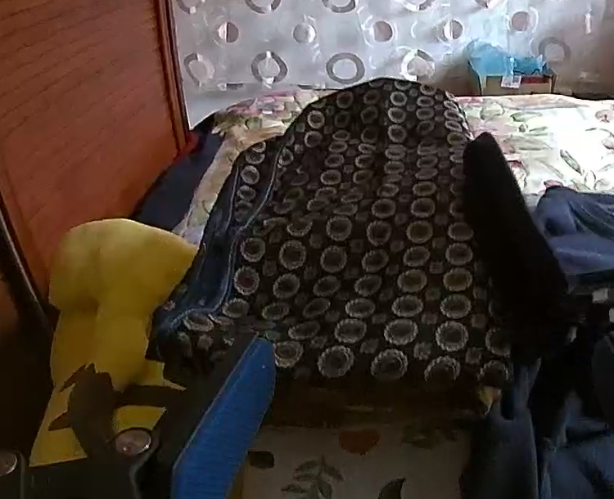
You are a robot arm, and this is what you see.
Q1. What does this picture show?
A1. It shows a gripper's view of a dark, circle-patterned piece of fabric laid out on a bed among other cloth items.

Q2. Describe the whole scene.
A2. A dark fabric item with rows of pale circles is spread out on a floral-covered bed, with yellow fabric to its left and dark blue fabric to its right. A wooden panel stands on the left, and a light curtain or wall covering with circles is at the back, near a small box with a blue plastic bag. Parts of a gripper, including a blue pad, show in the foreground.

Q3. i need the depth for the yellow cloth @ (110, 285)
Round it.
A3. Approx. 17 inches.

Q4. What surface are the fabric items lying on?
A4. They are lying on what looks like a bed with a light floral cover.

